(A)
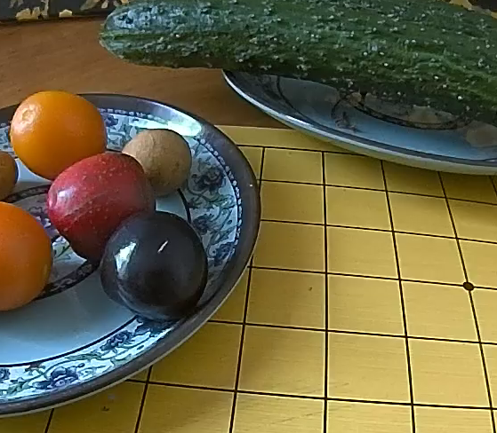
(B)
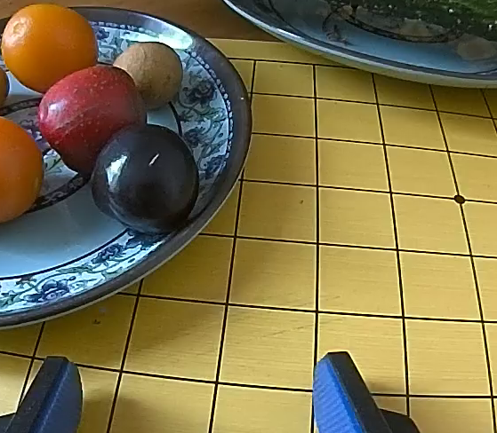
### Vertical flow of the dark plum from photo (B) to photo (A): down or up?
down

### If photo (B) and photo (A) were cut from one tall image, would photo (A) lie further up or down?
up

